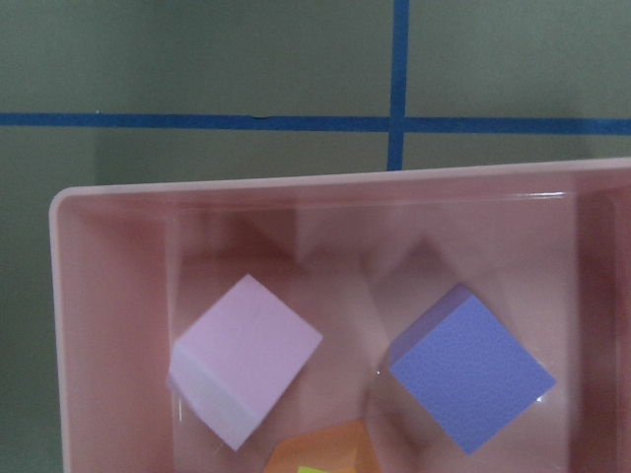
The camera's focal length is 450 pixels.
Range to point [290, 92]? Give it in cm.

Maybe 33.3 cm.

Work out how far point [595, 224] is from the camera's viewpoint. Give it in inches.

About 12.0 in from the camera.

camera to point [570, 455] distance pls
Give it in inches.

Roughly 12.0 in.

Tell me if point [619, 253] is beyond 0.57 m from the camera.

no

